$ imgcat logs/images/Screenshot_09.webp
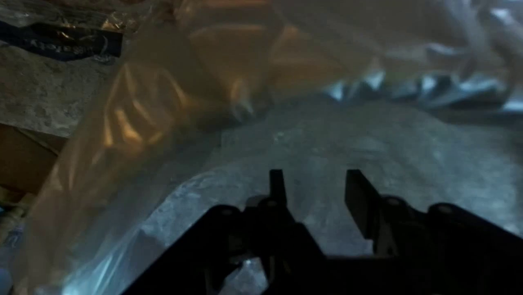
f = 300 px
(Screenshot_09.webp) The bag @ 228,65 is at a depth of 80 millimeters.
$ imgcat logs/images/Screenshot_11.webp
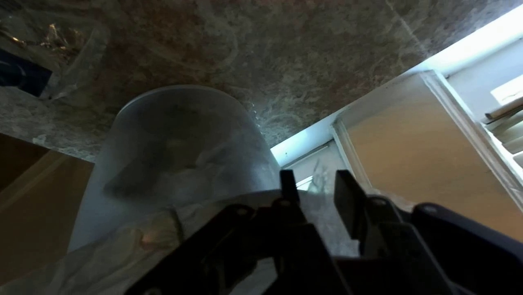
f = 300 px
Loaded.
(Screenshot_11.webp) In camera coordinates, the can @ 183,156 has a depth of 240 millimeters.
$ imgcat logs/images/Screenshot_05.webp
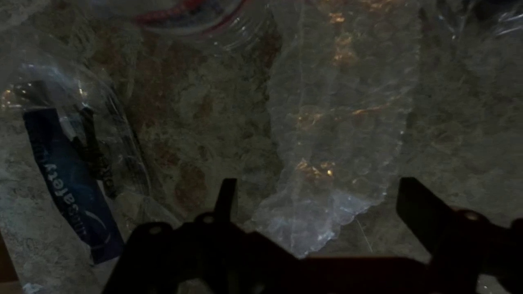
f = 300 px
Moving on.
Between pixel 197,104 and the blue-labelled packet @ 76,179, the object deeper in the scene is pixel 197,104.
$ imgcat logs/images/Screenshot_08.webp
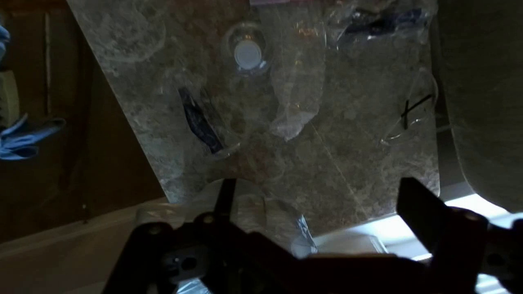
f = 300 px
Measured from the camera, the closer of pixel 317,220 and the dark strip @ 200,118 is the dark strip @ 200,118.
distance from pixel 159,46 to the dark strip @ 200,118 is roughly 133 millimeters
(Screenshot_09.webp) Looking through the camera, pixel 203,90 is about 79 millimeters away.
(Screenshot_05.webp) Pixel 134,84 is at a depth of 231 millimeters.
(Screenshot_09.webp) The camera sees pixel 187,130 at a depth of 78 millimeters.
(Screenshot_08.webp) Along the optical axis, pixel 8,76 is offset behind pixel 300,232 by 255 millimeters.
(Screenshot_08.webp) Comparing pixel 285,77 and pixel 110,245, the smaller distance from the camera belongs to pixel 285,77.
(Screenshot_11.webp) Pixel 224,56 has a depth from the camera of 291 millimeters.
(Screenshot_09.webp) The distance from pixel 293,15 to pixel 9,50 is 348 millimeters.
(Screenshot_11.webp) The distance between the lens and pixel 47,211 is 1043 millimeters.
